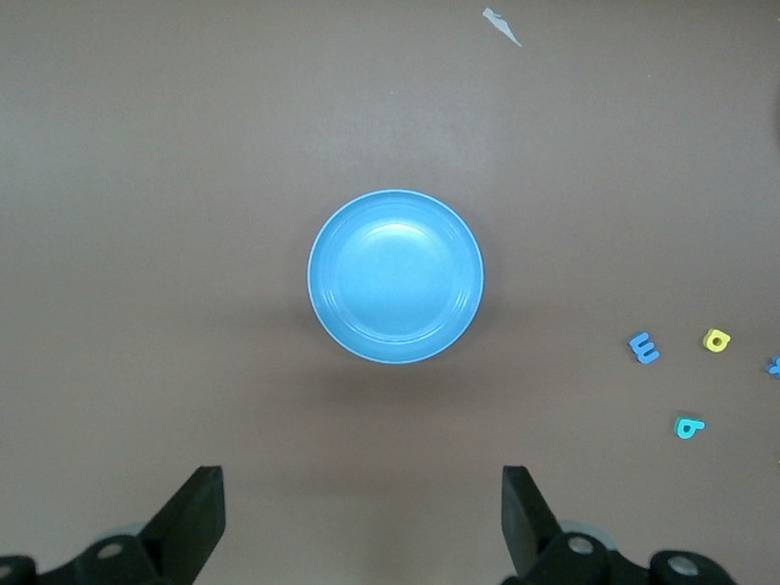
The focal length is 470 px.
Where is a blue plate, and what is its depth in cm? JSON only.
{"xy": [396, 276], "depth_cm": 54.8}
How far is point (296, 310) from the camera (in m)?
0.563
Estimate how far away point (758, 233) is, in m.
0.540
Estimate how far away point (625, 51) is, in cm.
50.8
